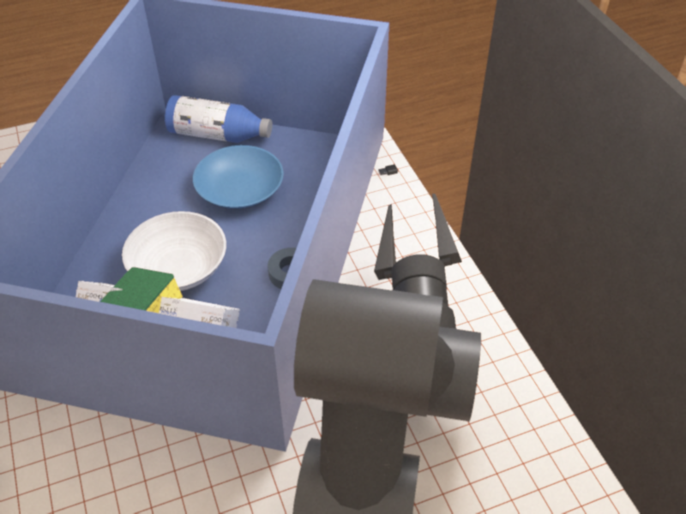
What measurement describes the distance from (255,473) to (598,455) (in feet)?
1.352

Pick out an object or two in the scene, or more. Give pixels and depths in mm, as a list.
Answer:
- bowl (237,176): 1274 mm

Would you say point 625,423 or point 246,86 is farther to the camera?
point 625,423

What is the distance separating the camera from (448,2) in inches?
117.28

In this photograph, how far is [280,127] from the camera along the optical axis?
1362mm

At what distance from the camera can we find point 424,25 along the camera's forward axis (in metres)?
2.876

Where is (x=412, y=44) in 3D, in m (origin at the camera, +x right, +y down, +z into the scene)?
(0.245, -0.744, 2.794)

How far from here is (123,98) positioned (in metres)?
1.234

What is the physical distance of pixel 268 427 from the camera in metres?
0.926

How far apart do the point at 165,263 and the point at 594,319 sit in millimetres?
858

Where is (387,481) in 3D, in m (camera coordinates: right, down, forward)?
(0.041, 0.206, 0.732)

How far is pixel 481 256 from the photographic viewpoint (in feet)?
6.529

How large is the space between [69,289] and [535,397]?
65.3 cm

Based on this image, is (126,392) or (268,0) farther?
(268,0)

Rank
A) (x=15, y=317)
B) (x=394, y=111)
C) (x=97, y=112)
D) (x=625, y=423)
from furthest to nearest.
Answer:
(x=394, y=111)
(x=625, y=423)
(x=97, y=112)
(x=15, y=317)

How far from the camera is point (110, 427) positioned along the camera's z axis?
984 millimetres

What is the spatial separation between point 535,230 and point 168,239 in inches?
33.06

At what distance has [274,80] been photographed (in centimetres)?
129.6
